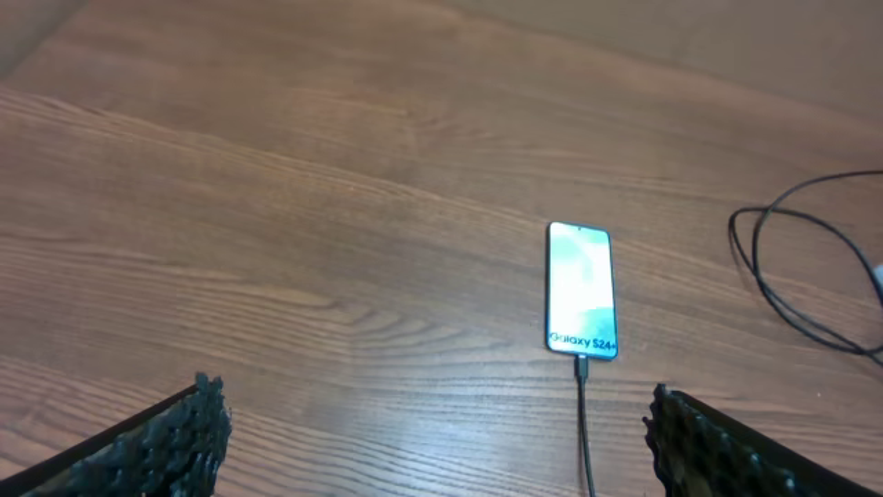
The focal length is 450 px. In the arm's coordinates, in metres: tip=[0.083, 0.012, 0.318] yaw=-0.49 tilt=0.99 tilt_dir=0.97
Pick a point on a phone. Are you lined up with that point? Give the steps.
Phone: pixel (581, 305)
Going straight down, the gripper lands at: (372, 480)
Gap right in the picture ~ 0.208 m
Gap up in the picture ~ 0.171 m
Picture right, in the arm's axes = (cos(yaw), sin(yaw)) = (cos(-0.49), sin(-0.49)) = (0.882, -0.471)
Picture up, in the arm's axes = (-sin(yaw), cos(yaw)) = (0.471, 0.882)
Move = gap right * picture right + gap up * picture up = 0.208 * (0.882, -0.471) + 0.171 * (0.471, 0.882) = (0.264, 0.053) m
Target = tip + move = (0.083, 0.012) + (0.264, 0.053) = (0.347, 0.065) m
Distance to move = sqrt(0.264**2 + 0.053**2) = 0.269 m
Lined up (within 0.02 m)? 0.269 >= 0.02, so no
